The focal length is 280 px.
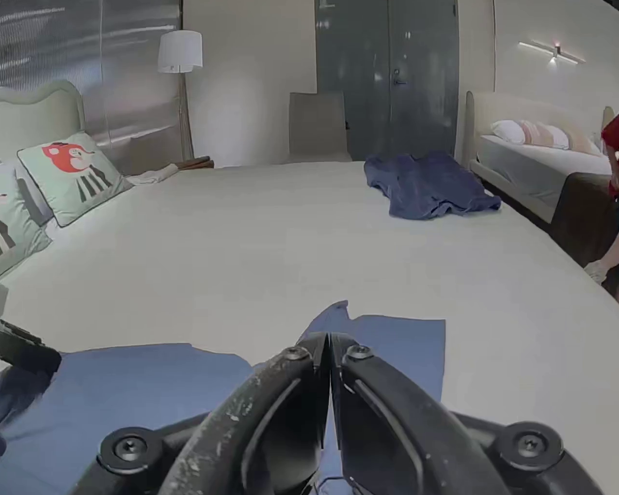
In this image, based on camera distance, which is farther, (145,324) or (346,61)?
(346,61)

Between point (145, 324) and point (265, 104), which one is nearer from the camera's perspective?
point (145, 324)

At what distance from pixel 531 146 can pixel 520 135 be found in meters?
0.135

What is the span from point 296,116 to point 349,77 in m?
1.063

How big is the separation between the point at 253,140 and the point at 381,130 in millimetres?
1287

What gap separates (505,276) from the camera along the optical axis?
392 mm

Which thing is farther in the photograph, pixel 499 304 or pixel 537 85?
pixel 537 85

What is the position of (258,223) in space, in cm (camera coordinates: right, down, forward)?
(-12.2, -5.7, 64.1)

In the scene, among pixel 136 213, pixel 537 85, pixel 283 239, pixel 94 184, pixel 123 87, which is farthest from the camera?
pixel 537 85

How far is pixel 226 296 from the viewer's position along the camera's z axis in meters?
0.415

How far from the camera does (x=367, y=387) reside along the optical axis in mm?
75

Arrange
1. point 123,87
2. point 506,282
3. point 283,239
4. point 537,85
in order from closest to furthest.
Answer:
point 506,282, point 283,239, point 123,87, point 537,85

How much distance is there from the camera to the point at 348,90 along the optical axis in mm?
2315

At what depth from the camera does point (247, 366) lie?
0.977ft

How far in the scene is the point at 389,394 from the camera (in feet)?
0.225

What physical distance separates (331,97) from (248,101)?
116.3 cm

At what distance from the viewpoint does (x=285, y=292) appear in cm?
41.6

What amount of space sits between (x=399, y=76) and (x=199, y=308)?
2702 millimetres

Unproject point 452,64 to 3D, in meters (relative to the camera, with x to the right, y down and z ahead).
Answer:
(1.397, -1.802, 2.059)

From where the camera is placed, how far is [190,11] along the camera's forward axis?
1.932m

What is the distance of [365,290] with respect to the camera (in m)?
0.406

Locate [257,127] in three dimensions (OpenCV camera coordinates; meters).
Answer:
(-0.531, -1.166, 2.507)

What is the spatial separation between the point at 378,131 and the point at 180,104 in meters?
2.008
